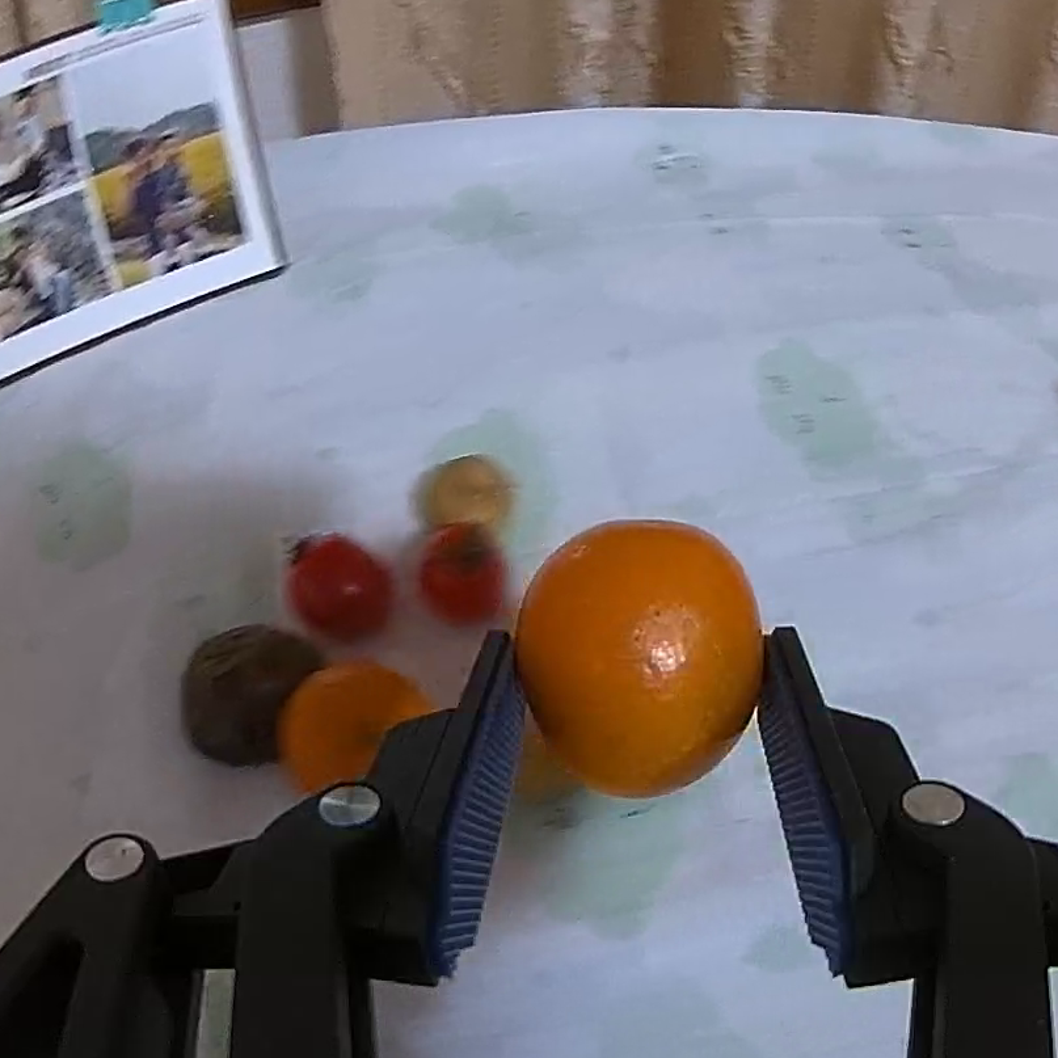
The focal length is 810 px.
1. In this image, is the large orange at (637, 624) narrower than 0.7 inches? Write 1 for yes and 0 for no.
0
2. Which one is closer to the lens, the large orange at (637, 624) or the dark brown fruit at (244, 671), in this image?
large orange
